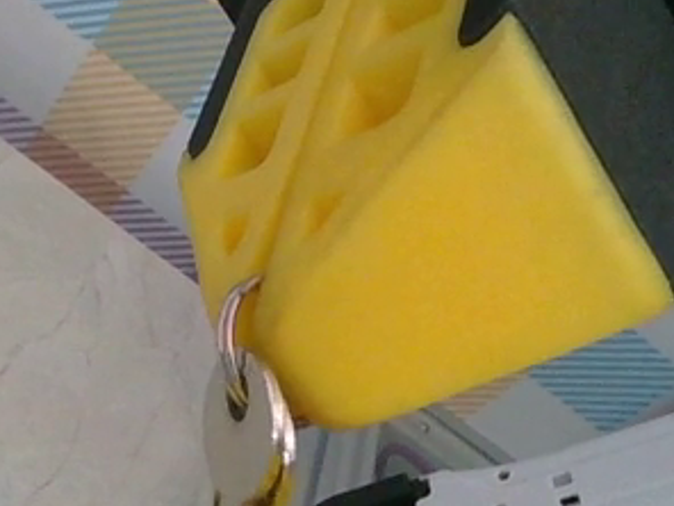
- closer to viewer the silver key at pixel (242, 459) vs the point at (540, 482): silver key at pixel (242, 459)
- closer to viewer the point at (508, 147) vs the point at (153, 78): point at (508, 147)
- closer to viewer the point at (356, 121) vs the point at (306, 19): point at (356, 121)
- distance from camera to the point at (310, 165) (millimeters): 93
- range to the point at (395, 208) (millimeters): 82
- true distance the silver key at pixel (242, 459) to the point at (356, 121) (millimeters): 36
